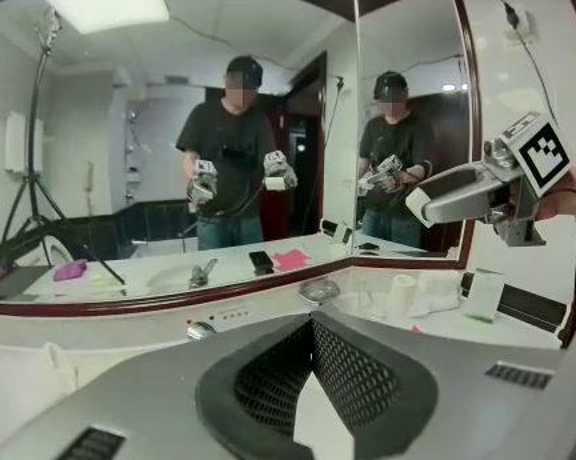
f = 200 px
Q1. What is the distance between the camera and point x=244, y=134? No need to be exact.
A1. I'd estimate 95 cm.

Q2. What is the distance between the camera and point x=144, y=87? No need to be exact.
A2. I'd estimate 138 cm.

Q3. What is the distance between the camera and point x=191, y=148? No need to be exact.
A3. I'd estimate 93 cm.

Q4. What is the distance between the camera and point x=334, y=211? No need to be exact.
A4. I'd estimate 113 cm.

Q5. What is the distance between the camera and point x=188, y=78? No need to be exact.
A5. I'd estimate 157 cm.

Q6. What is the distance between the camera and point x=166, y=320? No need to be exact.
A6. I'd estimate 41 cm.

